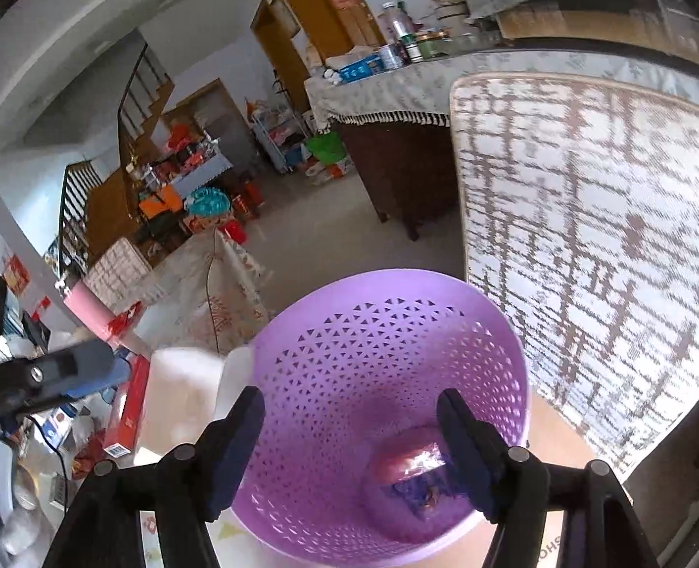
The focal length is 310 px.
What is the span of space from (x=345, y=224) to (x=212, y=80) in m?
3.849

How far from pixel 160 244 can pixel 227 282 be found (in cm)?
272.0

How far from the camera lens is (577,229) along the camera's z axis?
247 millimetres

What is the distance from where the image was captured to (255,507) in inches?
5.50

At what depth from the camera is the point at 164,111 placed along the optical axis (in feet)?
11.664

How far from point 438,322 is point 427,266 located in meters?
1.200

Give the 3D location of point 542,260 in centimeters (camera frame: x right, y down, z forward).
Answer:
(23.3, -3.3, 31.4)

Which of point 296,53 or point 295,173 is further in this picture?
point 295,173

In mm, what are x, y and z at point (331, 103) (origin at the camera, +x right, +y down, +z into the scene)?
(-87, -896, 1308)

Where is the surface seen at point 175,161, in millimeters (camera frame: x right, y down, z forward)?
(-1864, -1376, 2716)

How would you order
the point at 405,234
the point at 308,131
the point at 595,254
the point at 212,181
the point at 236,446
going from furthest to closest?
the point at 308,131 → the point at 212,181 → the point at 405,234 → the point at 595,254 → the point at 236,446

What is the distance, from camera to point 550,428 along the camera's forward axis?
292mm

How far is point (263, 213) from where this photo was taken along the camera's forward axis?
3046mm

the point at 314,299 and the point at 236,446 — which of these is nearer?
the point at 236,446

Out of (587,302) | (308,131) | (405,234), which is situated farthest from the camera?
(308,131)

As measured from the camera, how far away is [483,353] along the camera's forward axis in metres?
0.213

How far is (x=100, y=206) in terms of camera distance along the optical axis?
121.54 inches

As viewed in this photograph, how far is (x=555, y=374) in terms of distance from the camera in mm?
355

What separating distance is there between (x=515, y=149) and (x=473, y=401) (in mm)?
266

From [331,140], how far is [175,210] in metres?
1.650

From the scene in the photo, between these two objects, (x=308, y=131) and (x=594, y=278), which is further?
(x=308, y=131)

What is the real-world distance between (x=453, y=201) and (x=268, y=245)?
144.6cm

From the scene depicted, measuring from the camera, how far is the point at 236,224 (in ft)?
8.546
